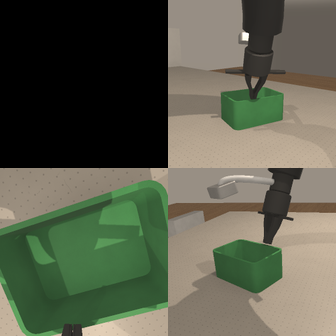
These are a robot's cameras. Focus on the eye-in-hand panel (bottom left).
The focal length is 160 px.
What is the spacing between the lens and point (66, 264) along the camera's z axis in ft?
0.64

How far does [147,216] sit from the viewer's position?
154mm

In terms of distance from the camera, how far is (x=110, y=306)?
0.15 m

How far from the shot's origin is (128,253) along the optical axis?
0.624ft

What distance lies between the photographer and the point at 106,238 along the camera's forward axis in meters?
0.19

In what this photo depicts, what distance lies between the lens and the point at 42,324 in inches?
6.07

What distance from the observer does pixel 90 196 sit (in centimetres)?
18.4

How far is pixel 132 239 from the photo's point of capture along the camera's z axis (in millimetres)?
187

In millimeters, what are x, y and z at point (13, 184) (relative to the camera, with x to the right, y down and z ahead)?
(-80, -76, 186)

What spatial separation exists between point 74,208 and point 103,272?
0.10 meters

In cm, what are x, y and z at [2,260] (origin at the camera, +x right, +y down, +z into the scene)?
(-7.0, 0.7, 13.8)

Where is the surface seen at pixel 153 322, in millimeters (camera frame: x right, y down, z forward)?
(89, 91, 207)

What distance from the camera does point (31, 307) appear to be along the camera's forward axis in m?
0.16
